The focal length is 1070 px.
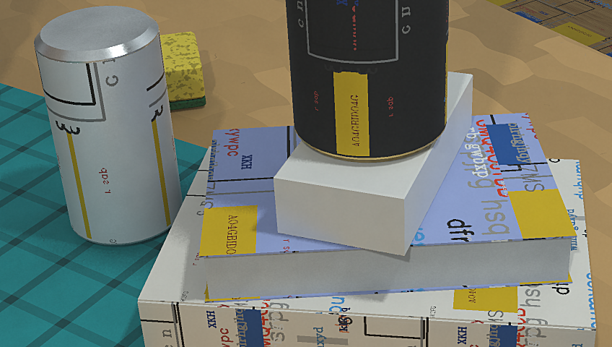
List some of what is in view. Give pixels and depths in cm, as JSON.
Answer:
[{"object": "book", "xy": [453, 247], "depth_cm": 49.6}]

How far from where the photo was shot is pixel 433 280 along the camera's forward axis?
1.659 feet

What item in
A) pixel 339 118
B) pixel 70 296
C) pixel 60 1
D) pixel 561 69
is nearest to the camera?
pixel 339 118

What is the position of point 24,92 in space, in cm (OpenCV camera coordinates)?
(-20.6, -5.9, 78.0)

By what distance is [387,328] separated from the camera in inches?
19.57

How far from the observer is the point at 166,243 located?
1.810 feet

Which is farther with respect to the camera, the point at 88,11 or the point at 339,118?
the point at 88,11

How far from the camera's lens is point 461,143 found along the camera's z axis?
56.5 cm

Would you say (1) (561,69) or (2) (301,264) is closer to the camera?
(2) (301,264)

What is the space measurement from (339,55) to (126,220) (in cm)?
18.9

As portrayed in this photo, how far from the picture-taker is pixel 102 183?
0.58 metres

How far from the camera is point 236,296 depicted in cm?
50.8

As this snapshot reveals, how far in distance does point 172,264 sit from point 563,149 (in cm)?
27.4

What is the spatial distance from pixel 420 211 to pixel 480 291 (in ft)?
0.16

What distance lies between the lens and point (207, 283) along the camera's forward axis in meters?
0.50

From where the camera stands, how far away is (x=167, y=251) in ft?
1.79

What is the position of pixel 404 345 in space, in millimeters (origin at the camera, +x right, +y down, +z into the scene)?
(46, 81, 501)

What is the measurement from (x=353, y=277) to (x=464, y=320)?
0.06 m
